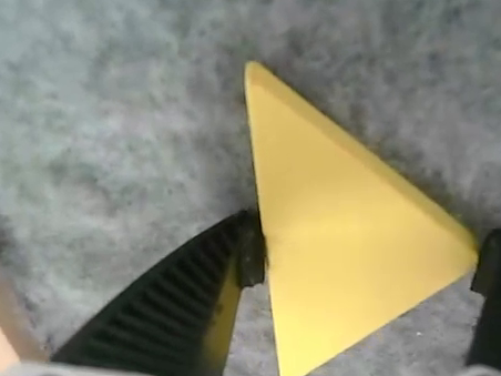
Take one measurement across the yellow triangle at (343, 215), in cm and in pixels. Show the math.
Physical span: about 3.7 cm
Endpoints: (262, 225), (435, 204)
Span in pixels = sqrt((435 - 262)^2 + (225 - 204)^2) = 174 px
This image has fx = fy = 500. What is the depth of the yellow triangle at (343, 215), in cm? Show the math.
Distance = focal length * physical span / span in pixels = 500 * 3.7 / 174 = 10.6 cm
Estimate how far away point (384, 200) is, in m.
0.103
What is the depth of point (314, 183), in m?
0.102
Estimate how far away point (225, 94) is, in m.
0.095
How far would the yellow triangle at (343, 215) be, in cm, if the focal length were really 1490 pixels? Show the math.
Distance = focal length * physical span / span in pixels = 1490 * 3.7 / 174 = 31.7 cm
